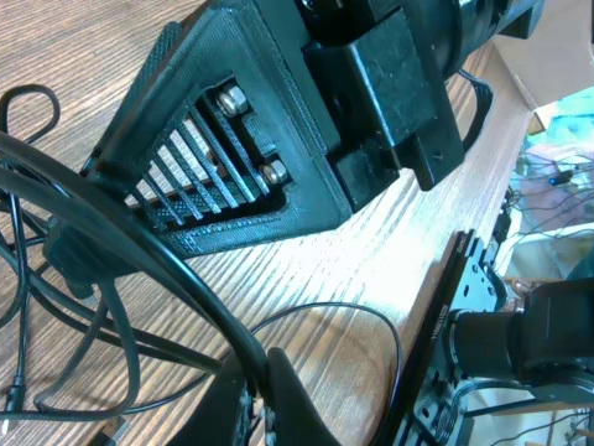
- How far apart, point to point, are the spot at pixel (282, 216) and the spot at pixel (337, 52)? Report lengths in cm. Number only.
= 4.3
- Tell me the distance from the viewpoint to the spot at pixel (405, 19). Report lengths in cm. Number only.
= 8.8
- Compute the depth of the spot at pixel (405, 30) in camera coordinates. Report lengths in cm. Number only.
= 8.8
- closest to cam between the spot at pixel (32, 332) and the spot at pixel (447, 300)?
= spot at pixel (32, 332)
